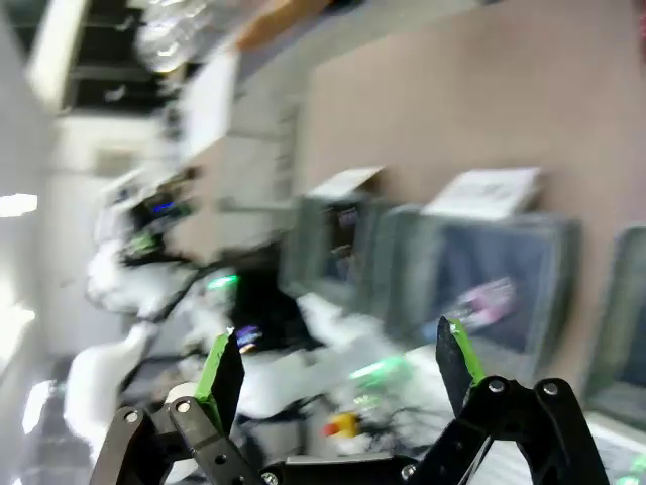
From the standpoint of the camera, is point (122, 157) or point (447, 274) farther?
point (122, 157)

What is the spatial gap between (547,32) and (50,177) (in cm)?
587.6

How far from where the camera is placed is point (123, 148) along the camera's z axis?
487.9cm

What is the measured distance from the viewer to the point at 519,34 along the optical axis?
0.44 m

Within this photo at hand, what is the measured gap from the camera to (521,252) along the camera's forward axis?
0.47m

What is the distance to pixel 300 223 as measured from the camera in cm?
86.4

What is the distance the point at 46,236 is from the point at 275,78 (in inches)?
157.89

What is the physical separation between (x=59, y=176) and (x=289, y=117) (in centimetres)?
385.7

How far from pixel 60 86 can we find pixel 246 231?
13.753ft

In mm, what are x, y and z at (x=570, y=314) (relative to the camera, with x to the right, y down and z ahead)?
(328, 86, 404)

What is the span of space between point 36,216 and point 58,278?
1.10 m

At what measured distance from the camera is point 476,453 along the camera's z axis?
7.3 cm

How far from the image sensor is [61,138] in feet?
14.21

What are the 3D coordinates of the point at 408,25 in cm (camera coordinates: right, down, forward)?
(49.3, -129.1, 181.5)

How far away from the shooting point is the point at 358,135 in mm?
791

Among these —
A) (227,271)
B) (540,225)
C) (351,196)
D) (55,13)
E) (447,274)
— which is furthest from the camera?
(55,13)

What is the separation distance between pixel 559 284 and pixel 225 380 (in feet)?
1.23

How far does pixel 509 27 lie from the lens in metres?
0.45

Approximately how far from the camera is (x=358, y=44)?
2.21 metres

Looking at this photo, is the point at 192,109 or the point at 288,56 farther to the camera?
the point at 288,56

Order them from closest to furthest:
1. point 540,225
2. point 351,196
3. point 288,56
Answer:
point 540,225
point 351,196
point 288,56

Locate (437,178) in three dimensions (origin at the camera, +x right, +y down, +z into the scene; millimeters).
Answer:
(197, -123, 605)

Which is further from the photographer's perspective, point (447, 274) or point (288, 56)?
point (288, 56)
